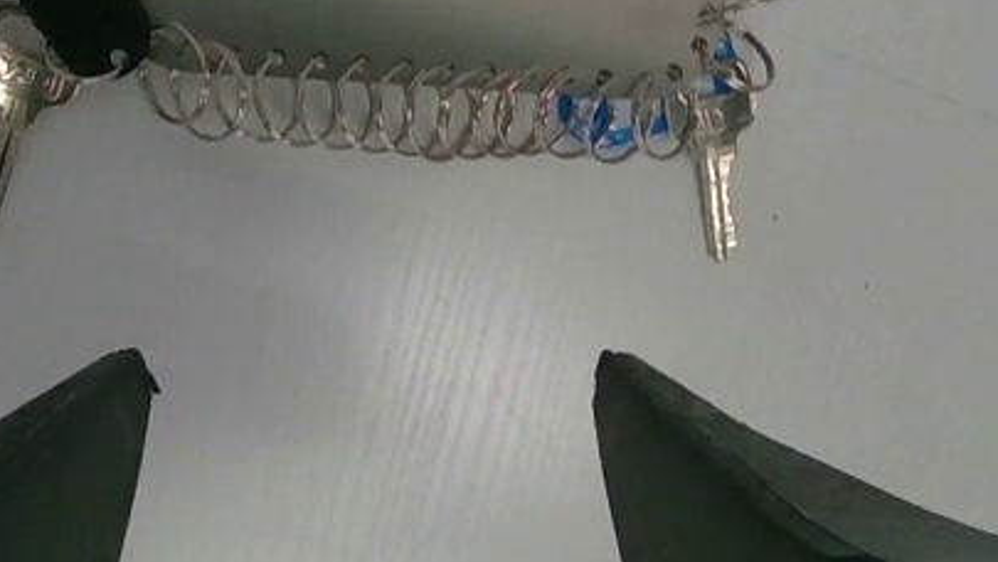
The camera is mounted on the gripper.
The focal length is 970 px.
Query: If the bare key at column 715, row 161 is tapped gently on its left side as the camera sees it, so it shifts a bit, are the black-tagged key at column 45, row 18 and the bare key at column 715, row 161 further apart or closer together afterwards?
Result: further apart
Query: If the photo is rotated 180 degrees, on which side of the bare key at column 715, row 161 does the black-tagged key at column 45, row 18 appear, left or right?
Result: right
